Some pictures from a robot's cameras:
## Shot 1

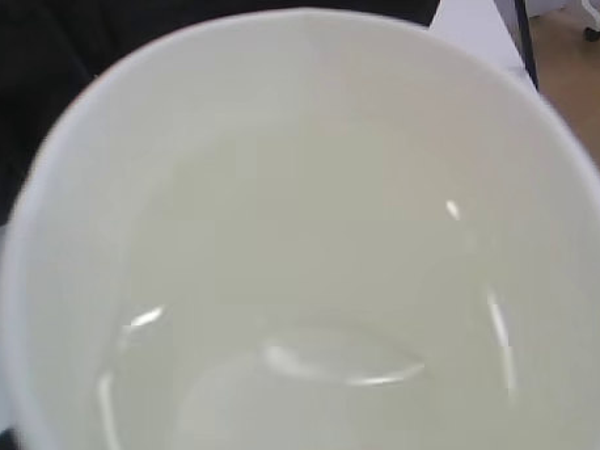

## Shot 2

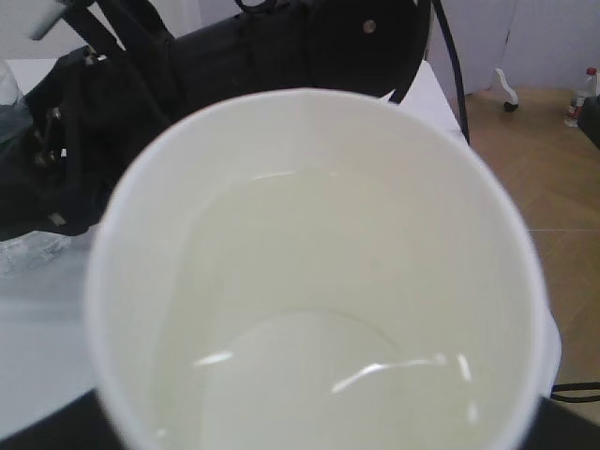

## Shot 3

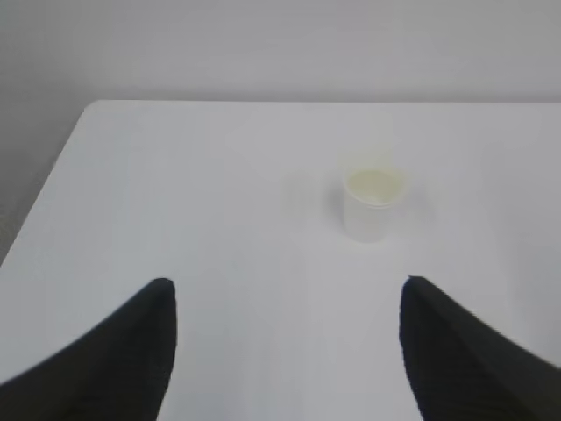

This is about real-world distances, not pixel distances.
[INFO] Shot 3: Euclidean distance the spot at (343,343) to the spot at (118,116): 49 centimeters
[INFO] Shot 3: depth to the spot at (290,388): 41 centimeters
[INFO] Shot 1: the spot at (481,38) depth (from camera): 39 centimeters
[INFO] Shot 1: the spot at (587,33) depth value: 181 centimeters
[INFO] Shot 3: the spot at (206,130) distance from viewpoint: 66 centimeters
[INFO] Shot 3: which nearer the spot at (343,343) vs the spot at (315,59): The spot at (343,343)
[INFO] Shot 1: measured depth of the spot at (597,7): 179 centimeters
